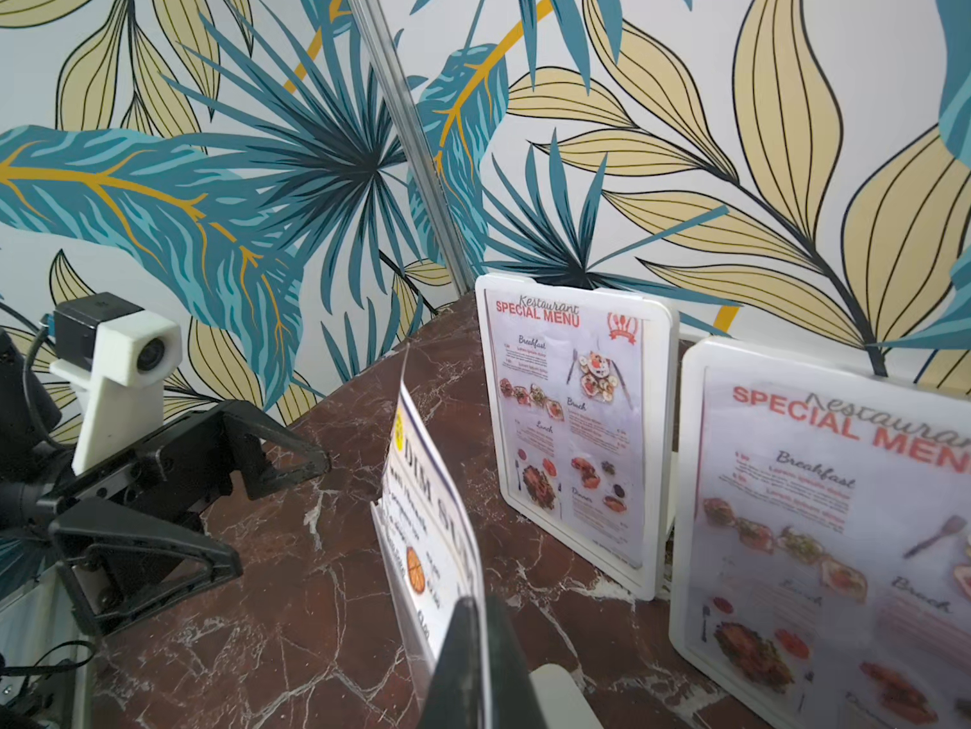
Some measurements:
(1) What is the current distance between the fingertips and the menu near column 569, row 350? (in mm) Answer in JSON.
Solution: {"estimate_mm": 229}
